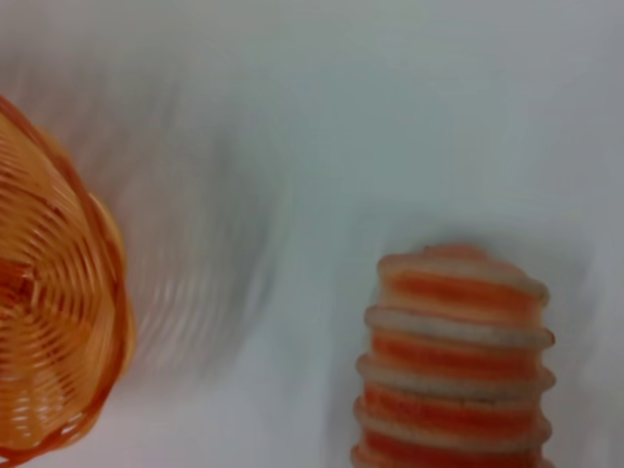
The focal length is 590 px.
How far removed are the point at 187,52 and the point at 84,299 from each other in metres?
0.10

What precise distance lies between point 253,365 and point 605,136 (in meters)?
0.15

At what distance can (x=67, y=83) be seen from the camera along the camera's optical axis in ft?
0.77

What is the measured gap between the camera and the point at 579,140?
207 millimetres

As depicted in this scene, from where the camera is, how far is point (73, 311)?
213 mm

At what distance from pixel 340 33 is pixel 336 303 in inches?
3.94

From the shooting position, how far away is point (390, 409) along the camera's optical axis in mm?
184

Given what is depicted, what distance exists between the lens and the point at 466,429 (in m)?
0.17

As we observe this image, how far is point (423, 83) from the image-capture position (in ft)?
0.71

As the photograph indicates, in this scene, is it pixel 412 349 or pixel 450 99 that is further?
pixel 450 99

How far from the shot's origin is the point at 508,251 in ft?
0.69

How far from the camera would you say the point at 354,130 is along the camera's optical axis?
218 millimetres

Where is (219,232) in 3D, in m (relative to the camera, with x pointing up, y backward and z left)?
(0.001, -0.223, 0.037)

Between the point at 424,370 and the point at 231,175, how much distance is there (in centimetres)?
10.1

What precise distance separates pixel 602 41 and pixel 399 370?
0.13m

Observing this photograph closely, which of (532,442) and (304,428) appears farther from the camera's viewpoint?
(304,428)

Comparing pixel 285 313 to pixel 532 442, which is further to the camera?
pixel 285 313

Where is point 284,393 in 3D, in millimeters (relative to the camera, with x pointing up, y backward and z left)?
(-59, -219, 13)

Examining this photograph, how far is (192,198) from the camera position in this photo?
22.5 centimetres

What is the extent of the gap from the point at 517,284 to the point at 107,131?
16.0 cm

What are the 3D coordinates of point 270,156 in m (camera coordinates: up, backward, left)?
(0.030, -0.222, 0.018)
